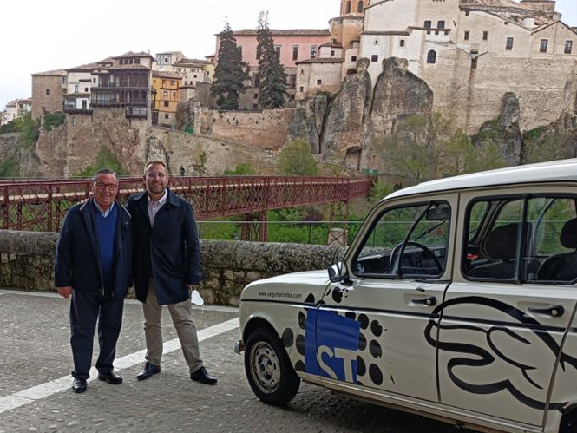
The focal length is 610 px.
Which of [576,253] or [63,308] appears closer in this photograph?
[576,253]

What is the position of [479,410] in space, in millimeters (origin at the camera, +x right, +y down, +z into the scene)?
(969, 988, 3203)

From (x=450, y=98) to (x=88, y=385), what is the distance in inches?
2862

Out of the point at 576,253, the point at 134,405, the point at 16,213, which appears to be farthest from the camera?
the point at 16,213

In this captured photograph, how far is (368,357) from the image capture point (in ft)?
12.1

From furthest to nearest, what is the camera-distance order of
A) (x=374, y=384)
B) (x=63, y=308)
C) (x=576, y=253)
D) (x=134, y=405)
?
(x=63, y=308) → (x=134, y=405) → (x=374, y=384) → (x=576, y=253)

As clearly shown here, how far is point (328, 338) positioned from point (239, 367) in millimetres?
1771

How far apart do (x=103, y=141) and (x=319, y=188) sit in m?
42.2

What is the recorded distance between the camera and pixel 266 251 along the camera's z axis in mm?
7872

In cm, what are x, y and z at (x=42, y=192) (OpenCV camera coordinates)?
(-853, -85, 2071)

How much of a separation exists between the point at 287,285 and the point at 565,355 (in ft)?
6.29

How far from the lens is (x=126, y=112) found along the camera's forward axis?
72.8 metres

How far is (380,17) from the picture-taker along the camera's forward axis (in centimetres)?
7227

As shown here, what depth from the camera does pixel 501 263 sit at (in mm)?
3280

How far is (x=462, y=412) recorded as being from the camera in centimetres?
327

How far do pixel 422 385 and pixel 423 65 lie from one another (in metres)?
72.2

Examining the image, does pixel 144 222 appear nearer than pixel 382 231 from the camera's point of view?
No

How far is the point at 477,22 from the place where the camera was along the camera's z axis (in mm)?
72978

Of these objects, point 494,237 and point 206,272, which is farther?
point 206,272

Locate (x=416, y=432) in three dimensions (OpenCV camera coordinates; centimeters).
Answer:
(81, 137, 393)

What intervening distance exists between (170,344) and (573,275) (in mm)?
4222

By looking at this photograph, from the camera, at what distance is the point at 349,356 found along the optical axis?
151 inches

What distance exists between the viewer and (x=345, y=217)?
45739 mm
